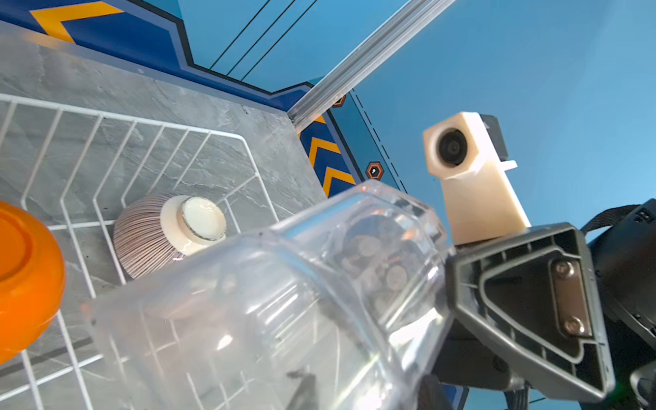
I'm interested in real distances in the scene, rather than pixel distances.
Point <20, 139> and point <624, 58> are 84.7 cm apart.
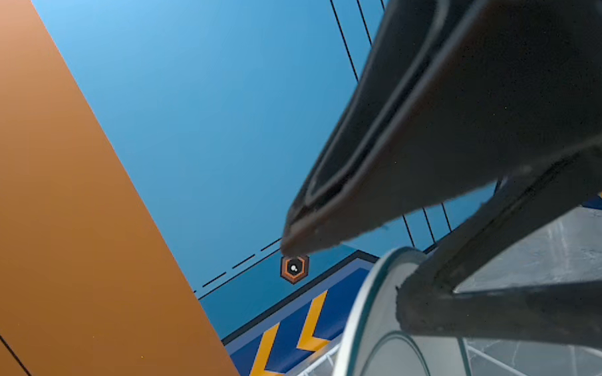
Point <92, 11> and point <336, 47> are 29.1 cm apart.
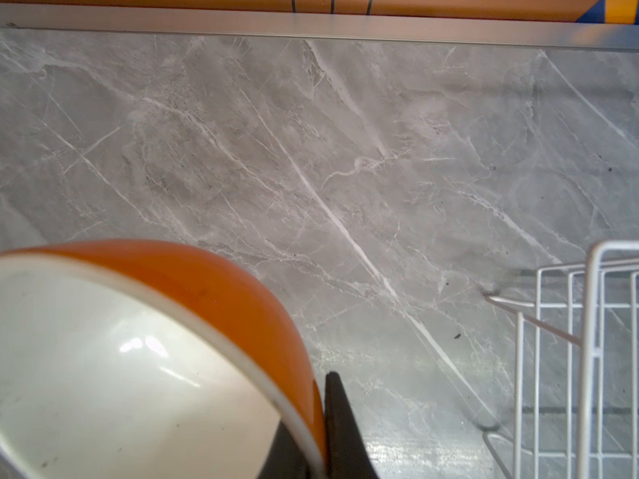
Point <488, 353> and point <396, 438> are 10.8 cm apart.
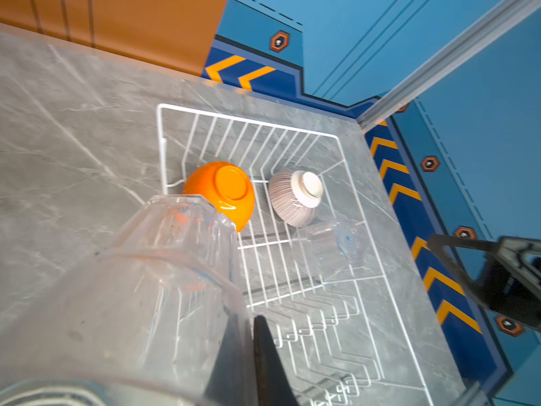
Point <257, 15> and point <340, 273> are 50.4 cm apart.
